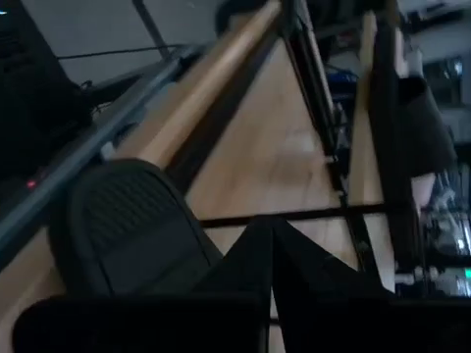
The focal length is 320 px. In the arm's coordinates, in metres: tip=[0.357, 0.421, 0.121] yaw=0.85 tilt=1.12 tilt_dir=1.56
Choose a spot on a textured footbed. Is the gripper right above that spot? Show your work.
Textured footbed: at (132, 245)
Going straight down, the gripper lands at: (101, 245)
Offset right in the image ≈ 0.018 m
Offset up in the image ≈ 0.001 m
Image right, in the arm's axes = (cos(yaw), sin(yaw)) = (cos(0.85), sin(0.85)) = (0.660, 0.751)
Image up, in the arm's axes = (-sin(yaw), cos(yaw)) = (-0.751, 0.660)
Move = offset right × image right + offset up × image up = 0.018 × (0.660, 0.751) + 0.001 × (-0.751, 0.660) = (0.011, 0.014) m
Target = tip + move = (0.357, 0.421) + (0.011, 0.014) = (0.368, 0.435) m
Distance to move = √(0.011² + 0.014²) = 0.018 m
Lined up (within 0.02 m)? 0.018 < 0.02, so yes
